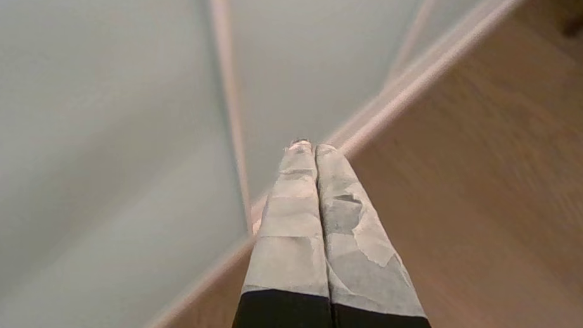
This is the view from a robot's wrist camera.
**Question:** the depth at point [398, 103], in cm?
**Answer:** about 111.6cm

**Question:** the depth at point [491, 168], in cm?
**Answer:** about 105.3cm

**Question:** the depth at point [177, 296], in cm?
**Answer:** about 69.7cm

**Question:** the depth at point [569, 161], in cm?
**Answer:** about 106.5cm

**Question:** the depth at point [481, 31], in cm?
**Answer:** about 122.8cm

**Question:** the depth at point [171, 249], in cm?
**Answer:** about 54.9cm

